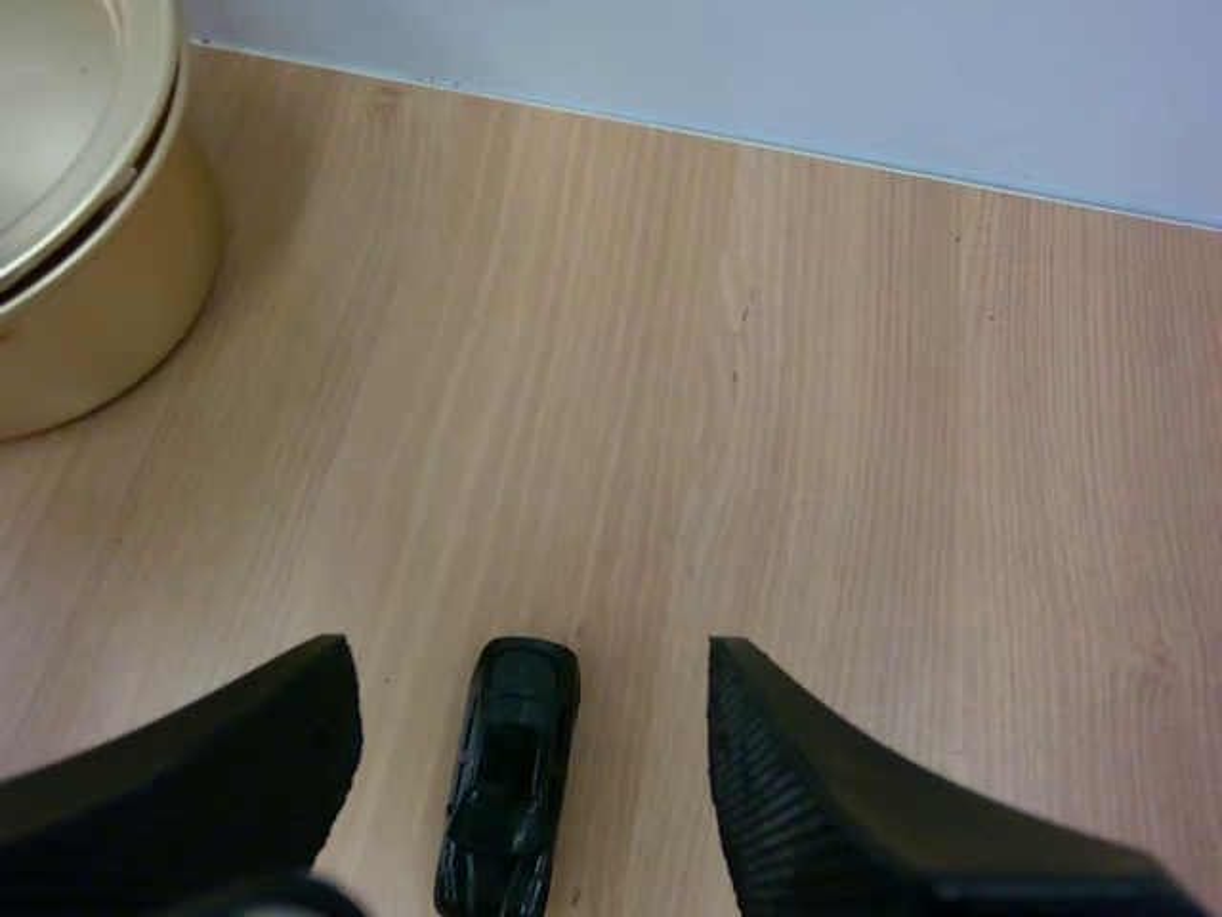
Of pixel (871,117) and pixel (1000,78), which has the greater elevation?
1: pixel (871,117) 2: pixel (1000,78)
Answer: 2: pixel (1000,78)
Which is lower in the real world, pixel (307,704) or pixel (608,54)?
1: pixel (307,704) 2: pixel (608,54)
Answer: 2: pixel (608,54)
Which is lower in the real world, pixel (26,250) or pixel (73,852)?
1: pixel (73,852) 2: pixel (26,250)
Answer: 2: pixel (26,250)
